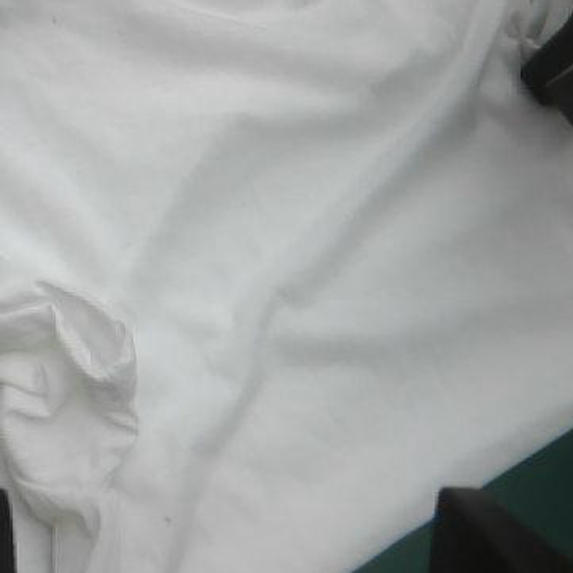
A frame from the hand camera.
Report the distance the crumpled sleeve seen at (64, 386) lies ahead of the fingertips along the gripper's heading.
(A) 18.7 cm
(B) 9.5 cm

(A)

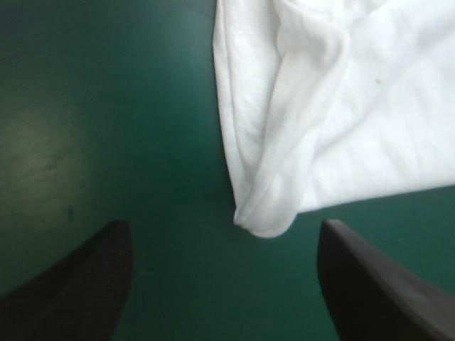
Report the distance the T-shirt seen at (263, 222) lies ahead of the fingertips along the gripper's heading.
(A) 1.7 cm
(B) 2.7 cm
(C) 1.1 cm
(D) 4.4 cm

(D)

